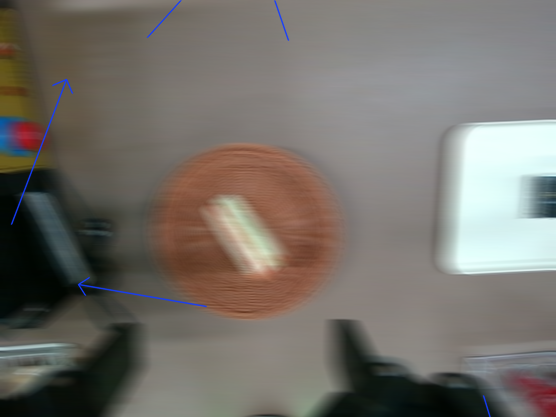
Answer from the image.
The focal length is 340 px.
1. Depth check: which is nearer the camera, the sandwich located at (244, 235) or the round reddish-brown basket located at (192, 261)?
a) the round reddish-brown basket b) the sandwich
b) the sandwich
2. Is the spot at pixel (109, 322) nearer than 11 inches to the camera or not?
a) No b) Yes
a) No
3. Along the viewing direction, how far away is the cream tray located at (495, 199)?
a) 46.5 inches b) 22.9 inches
b) 22.9 inches
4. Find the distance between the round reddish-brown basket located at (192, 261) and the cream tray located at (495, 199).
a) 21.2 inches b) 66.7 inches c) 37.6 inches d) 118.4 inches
a) 21.2 inches
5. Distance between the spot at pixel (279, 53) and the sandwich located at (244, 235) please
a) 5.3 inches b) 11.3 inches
b) 11.3 inches
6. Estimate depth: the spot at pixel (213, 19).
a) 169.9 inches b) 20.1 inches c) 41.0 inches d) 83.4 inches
b) 20.1 inches
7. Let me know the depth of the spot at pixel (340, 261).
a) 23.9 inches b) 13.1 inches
a) 23.9 inches
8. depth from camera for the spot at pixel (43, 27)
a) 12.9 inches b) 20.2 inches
b) 20.2 inches
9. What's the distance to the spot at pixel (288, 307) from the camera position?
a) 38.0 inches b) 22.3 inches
b) 22.3 inches
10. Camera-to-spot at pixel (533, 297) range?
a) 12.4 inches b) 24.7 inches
b) 24.7 inches
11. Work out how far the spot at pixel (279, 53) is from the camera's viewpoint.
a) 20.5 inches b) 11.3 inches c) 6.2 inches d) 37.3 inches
a) 20.5 inches
